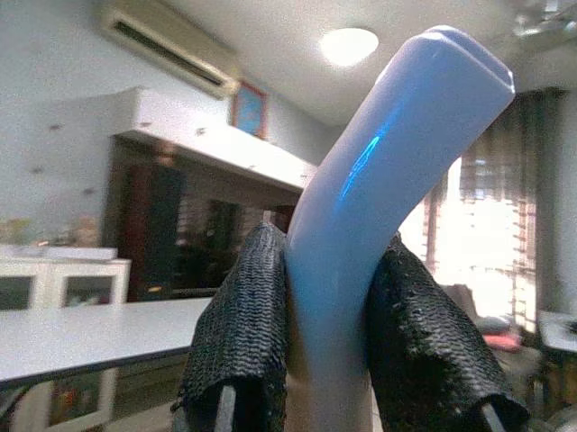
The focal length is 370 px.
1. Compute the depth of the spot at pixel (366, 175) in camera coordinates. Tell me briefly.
I'd estimate 2.9 inches.
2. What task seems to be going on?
The gripper seems to be holding up a smooth, pale blue curved object.
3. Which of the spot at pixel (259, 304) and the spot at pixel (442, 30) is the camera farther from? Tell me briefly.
The spot at pixel (442, 30), I'd say.
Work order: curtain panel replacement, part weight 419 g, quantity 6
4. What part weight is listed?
419 g
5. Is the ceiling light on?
Yes, the round ceiling light is glowing.
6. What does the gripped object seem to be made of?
It seems to be made of smooth, shiny plastic.
